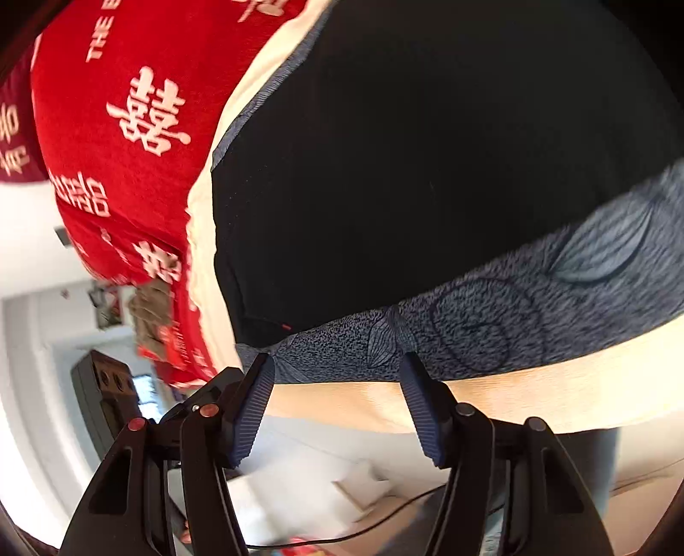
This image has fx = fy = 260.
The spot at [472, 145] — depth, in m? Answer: 0.084
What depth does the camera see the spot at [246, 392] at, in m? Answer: 0.087
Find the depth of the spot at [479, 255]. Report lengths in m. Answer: 0.092
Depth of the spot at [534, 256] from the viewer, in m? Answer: 0.075
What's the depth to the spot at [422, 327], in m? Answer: 0.118
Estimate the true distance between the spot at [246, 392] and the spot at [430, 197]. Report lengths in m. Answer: 0.107
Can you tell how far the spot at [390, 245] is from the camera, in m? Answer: 0.122
